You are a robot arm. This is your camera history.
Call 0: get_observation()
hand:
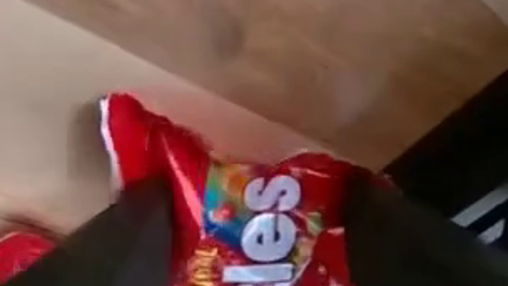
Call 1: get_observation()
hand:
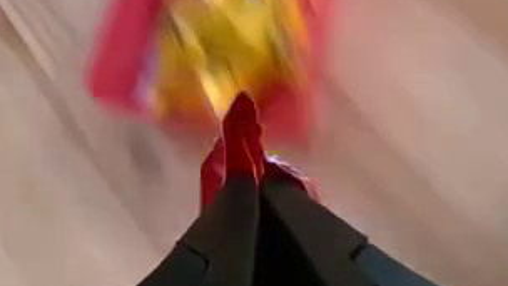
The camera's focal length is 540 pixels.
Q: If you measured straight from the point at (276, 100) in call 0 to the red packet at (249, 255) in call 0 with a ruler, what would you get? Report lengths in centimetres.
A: 3.1
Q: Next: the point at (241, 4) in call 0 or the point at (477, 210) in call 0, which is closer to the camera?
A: point at (241, 4) in call 0
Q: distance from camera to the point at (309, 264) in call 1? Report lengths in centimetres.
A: 7.0
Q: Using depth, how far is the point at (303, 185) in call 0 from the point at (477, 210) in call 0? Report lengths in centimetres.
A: 4.1
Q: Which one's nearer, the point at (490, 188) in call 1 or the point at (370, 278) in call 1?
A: point at (370, 278) in call 1
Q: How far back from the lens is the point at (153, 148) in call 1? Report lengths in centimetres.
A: 35.5
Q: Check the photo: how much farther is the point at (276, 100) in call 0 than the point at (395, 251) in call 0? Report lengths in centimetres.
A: 2.7
